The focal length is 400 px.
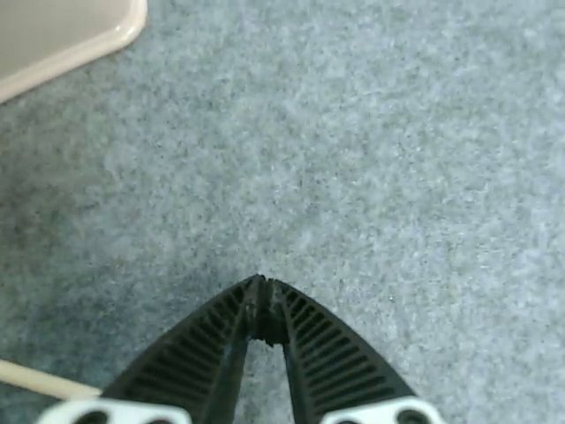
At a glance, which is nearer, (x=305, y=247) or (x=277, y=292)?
(x=277, y=292)

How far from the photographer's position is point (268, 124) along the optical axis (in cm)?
15.0

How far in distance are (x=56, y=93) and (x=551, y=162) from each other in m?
0.19

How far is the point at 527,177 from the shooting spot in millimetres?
144

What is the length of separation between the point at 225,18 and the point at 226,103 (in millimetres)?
36

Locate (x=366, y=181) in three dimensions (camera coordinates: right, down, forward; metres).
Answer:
(0.027, -0.011, 0.145)

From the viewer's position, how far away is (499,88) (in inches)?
5.90

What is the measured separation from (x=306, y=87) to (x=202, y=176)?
0.170 ft

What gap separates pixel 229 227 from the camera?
0.14 meters

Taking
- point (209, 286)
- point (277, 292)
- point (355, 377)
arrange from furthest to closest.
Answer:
point (209, 286) → point (277, 292) → point (355, 377)

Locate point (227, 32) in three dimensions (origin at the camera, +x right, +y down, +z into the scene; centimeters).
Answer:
(-2.6, -7.1, 15.7)

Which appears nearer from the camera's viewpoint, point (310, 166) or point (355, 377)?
point (355, 377)

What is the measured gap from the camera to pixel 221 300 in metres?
0.11

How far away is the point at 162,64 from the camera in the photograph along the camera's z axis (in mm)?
155

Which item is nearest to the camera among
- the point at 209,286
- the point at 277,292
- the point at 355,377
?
the point at 355,377

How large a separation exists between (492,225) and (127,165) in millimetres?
134

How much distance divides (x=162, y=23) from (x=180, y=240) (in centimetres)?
8.7

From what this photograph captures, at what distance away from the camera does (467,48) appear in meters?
0.15

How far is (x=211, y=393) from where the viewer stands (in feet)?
0.26

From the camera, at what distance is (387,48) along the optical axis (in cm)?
15.4

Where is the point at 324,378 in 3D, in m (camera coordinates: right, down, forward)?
(0.007, 0.035, 0.085)

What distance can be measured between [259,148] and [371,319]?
2.88 inches

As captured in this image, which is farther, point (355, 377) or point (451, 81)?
point (451, 81)
